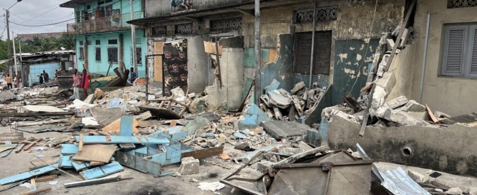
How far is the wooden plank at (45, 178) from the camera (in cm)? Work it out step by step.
Opposite edges: (35, 180), (57, 176)
Physical span ≈ 36.6 cm
Span in the image = √((57 - 35)² + (180 - 176)²) = 22 px
Focal length ≈ 340 px
Distance from the camera = focal length · physical span / span in the image = 340 · 36.6 / 22 = 565.6 cm
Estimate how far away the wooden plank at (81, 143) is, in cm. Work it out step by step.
Opposite edges: (81, 133), (80, 150)
Physical span ≈ 30.3 cm
Span in the image = √((81 - 80)² + (150 - 133)²) = 17 px
Distance from the camera = focal length · physical span / span in the image = 340 · 30.3 / 17 = 606.0 cm
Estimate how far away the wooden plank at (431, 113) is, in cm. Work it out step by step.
Opposite edges: (424, 105), (437, 122)
Physical span ≈ 37.8 cm
Span in the image = √((437 - 424)² + (122 - 105)²) = 21 px
Distance from the camera = focal length · physical span / span in the image = 340 · 37.8 / 21 = 612.0 cm
